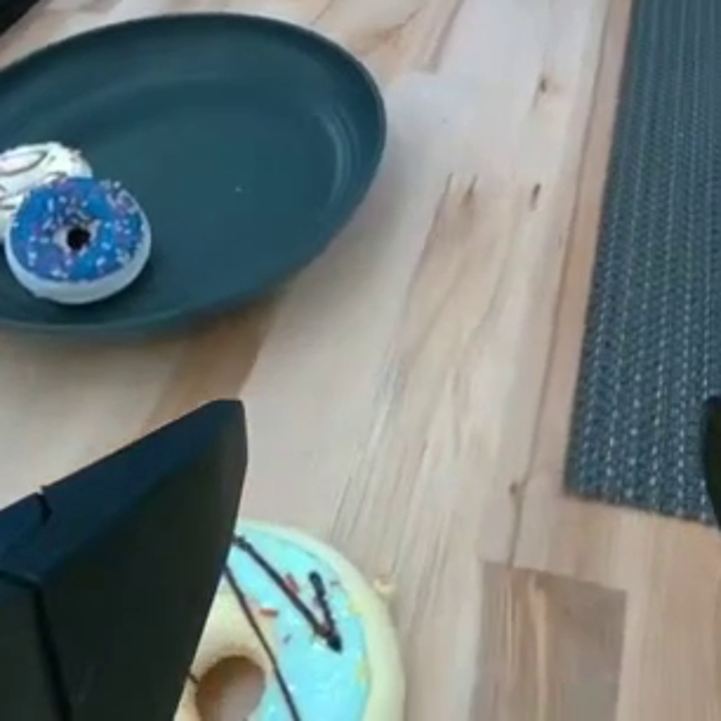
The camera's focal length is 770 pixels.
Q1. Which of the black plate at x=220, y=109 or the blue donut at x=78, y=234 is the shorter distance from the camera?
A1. That would be the blue donut.

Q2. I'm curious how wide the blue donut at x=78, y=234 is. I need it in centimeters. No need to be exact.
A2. Maybe 5 cm.

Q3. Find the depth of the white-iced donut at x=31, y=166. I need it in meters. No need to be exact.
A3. Estimated at 0.30 m.

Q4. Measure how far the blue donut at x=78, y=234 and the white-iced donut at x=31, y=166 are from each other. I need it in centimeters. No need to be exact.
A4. Looks like 5 cm.

